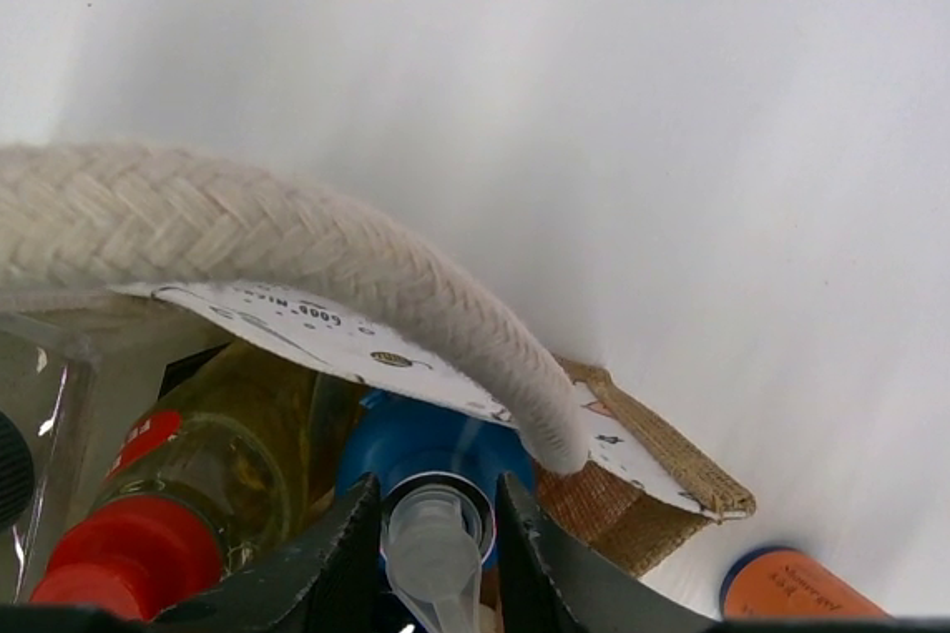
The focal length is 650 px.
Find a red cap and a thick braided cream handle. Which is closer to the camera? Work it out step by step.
Red cap: pixel (143, 554), depth ≈ 11.7 cm
Thick braided cream handle: pixel (29, 230), depth ≈ 4.5 cm
Compare the depths: 4.5 < 11.7
Closer: thick braided cream handle
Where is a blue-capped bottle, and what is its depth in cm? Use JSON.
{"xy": [439, 462], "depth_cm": 15.9}
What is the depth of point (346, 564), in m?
0.10
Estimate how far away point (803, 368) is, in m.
0.32
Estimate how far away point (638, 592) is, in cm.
8.3
